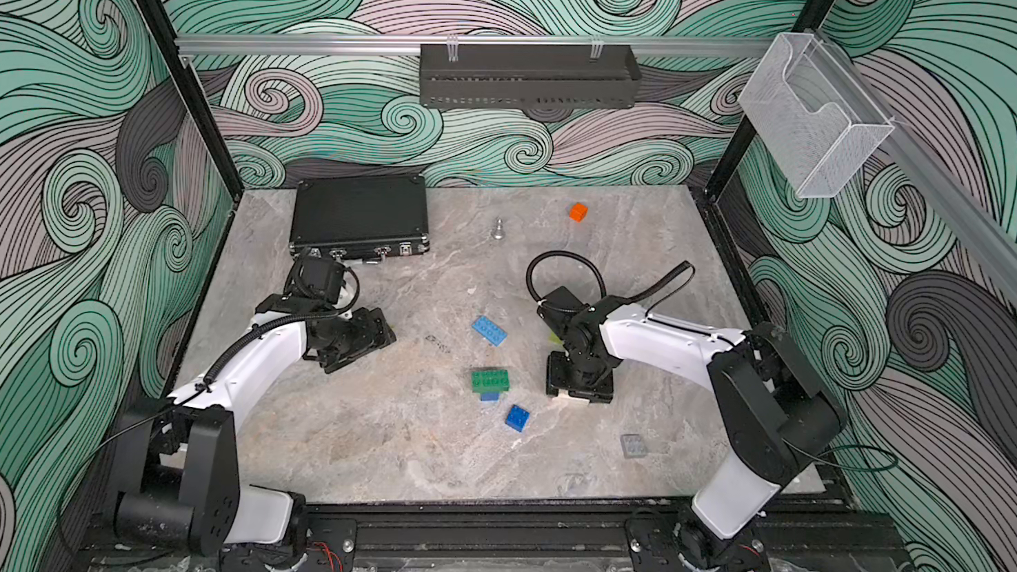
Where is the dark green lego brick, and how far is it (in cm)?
(482, 381), 86.6 cm
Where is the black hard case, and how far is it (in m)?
(394, 219), 1.105 m
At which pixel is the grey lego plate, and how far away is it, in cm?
(633, 445), 83.1 cm
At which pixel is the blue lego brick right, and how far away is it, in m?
(516, 417), 0.861 m
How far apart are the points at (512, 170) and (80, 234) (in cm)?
87.9
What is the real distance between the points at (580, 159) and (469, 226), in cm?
32.1
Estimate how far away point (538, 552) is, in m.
0.753
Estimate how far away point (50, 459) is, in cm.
70.0
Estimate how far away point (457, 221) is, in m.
1.183
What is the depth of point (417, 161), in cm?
121.2
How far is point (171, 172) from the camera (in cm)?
100.9
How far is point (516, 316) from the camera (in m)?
1.014
